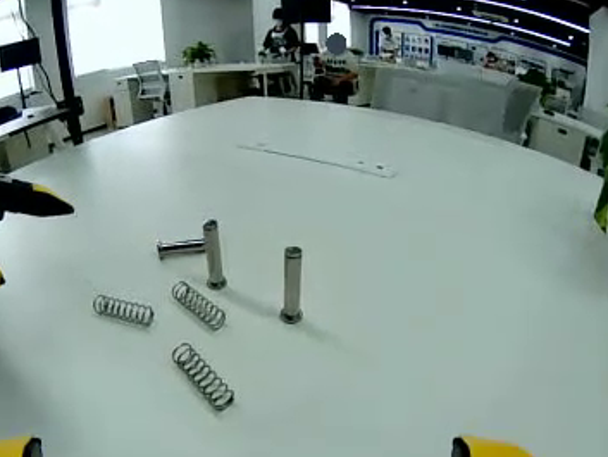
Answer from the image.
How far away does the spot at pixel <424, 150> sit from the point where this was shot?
around 0.714 meters

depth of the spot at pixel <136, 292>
around 0.281 meters

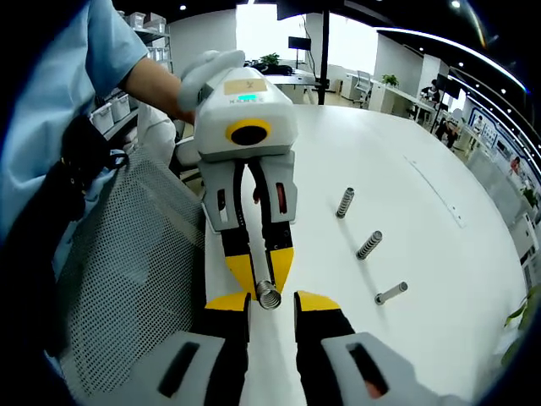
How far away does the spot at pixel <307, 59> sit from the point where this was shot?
around 2.977 meters

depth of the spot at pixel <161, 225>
around 0.214 meters

